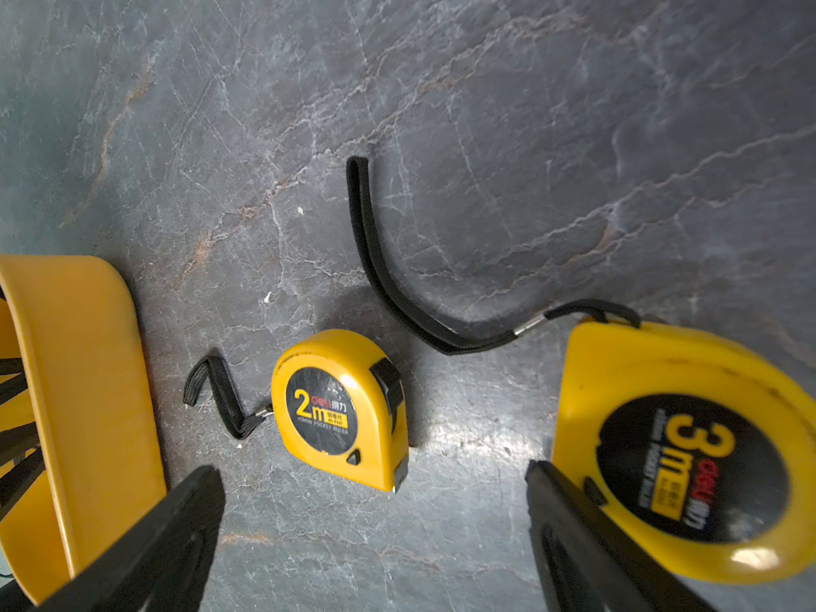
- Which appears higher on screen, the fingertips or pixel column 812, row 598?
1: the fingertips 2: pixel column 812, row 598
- 1
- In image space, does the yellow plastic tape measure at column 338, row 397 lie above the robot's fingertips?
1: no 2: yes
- 2
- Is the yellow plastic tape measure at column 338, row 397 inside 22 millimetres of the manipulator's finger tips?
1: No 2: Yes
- 1
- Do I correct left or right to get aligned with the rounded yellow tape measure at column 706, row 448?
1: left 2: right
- 2
